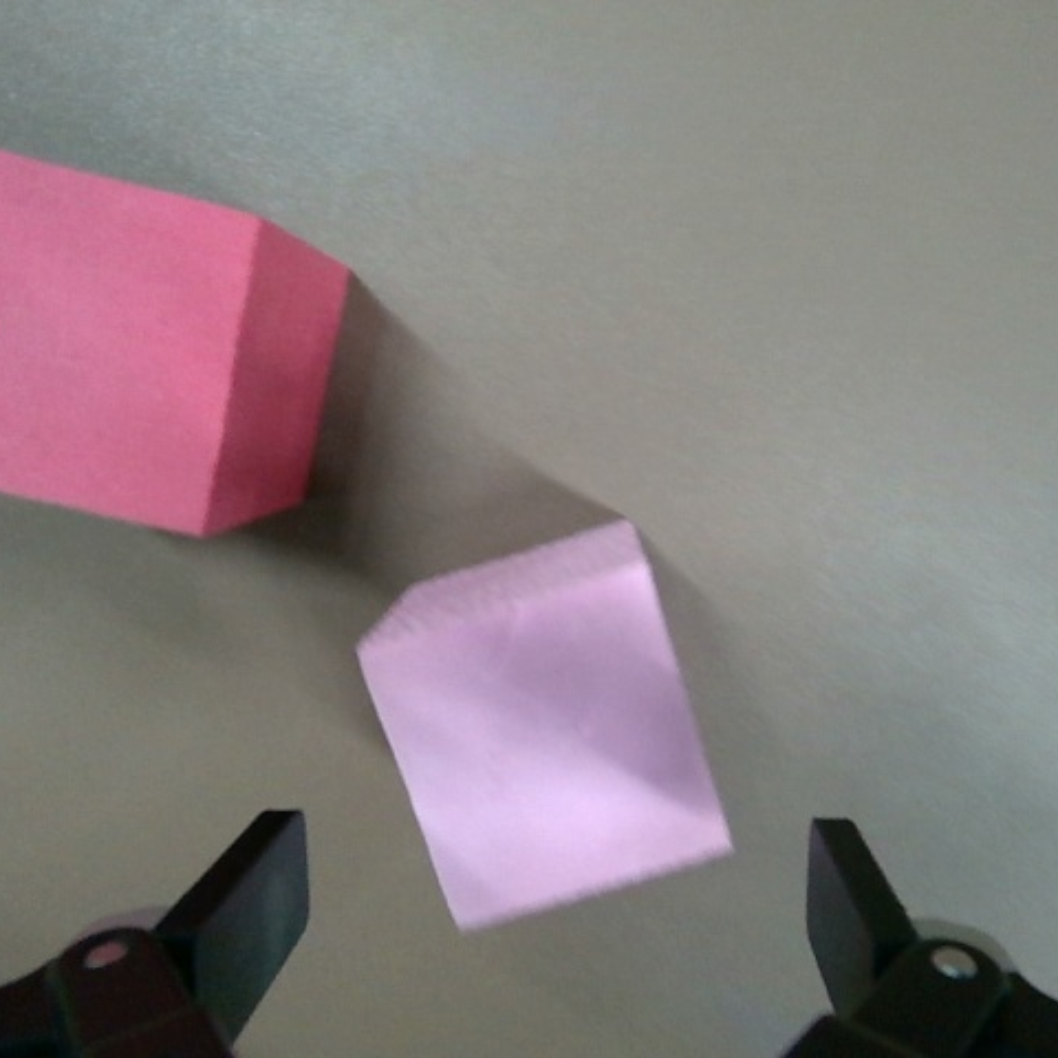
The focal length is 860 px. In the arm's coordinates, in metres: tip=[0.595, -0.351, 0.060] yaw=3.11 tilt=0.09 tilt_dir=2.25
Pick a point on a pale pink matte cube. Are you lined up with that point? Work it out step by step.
Pale pink matte cube: at (545, 719)
Where the gripper would land: (559, 854)
Gap right in the image ≈ -0.002 m
Gap up in the image ≈ 0.028 m
Image right, in the arm's axes = (cos(yaw), sin(yaw)) = (cos(3.11), sin(3.11)) = (-1.000, 0.032)
Image up, in the arm's axes = (-sin(yaw), cos(yaw)) = (-0.032, -1.000)
Move = gap right × image right + gap up × image up = -0.002 × (-1.000, 0.032) + 0.028 × (-0.032, -1.000) = (0.001, -0.028) m
Goal = tip + move = (0.595, -0.351) + (0.001, -0.028) = (0.596, -0.379) m
Distance to move = √(0.001² + (-0.028)²) = 0.028 m
Lined up (within 0.02 m)? 0.028 ≥ 0.02, so no
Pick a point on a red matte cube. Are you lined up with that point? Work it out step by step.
Red matte cube: at (102, 333)
Where the gripper would land: (559, 854)
Gap right in the image ≈ -0.078 m
Gap up in the image ≈ 0.101 m
Image right, in the arm's axes = (cos(yaw), sin(yaw)) = (cos(3.11), sin(3.11)) = (-1.000, 0.032)
Image up, in the arm's axes = (-sin(yaw), cos(yaw)) = (-0.032, -1.000)
Move = gap right × image right + gap up × image up = -0.078 × (-1.000, 0.032) + 0.101 × (-0.032, -1.000) = (0.075, -0.103) m
Goal = tip + move = (0.595, -0.351) + (0.075, -0.103) = (0.670, -0.454) m
Distance to move = √(0.075² + (-0.103)²) = 0.127 m
Lined up (within 0.02 m)? 0.127 ≥ 0.02, so no
